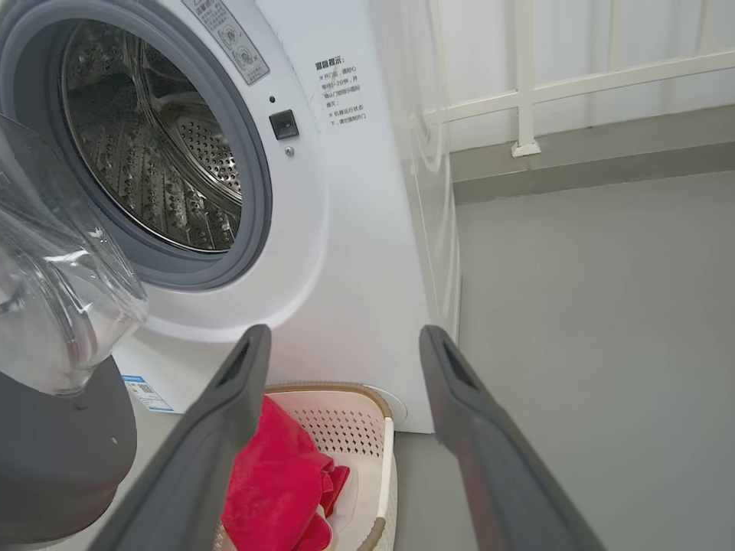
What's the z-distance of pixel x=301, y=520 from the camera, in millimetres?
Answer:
399
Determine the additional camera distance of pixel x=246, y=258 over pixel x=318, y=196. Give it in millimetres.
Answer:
68
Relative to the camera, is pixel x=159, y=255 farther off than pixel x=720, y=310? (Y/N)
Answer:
N
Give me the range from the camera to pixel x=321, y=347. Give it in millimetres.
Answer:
463
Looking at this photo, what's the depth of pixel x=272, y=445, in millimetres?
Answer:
435
